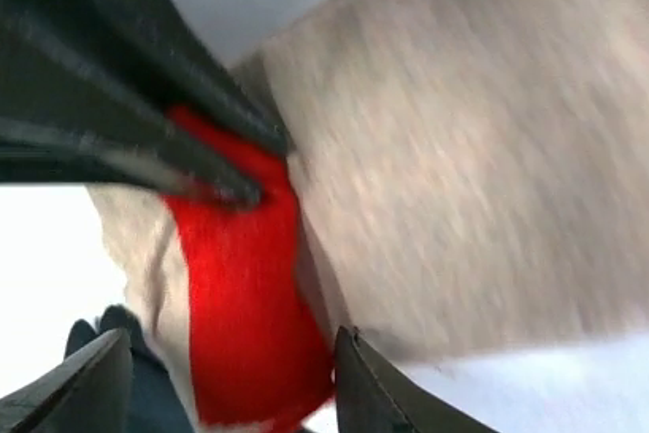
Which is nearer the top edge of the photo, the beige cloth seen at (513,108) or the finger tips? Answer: The beige cloth seen at (513,108)
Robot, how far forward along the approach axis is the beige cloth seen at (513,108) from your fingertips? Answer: Roughly 0.4 inches
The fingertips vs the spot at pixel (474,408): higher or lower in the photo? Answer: Higher
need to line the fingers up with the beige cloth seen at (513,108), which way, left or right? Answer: Right
